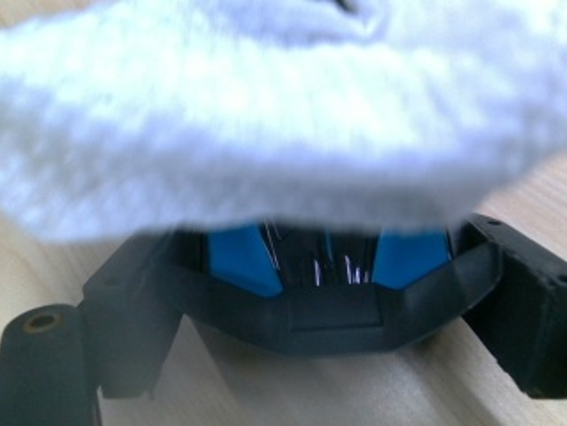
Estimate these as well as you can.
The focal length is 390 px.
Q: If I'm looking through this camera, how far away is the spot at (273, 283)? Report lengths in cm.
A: 6.7
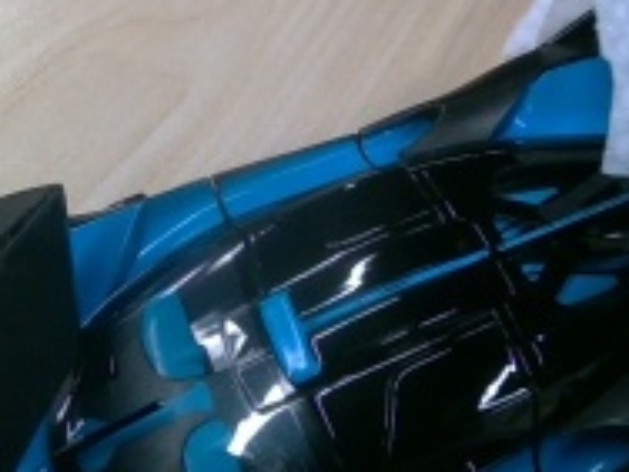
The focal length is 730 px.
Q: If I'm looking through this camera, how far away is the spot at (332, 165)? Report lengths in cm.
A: 11.2
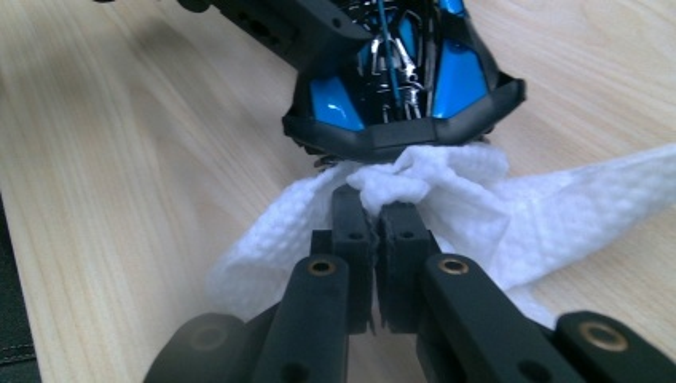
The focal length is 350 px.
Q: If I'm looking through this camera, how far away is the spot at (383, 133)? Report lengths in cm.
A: 9.2
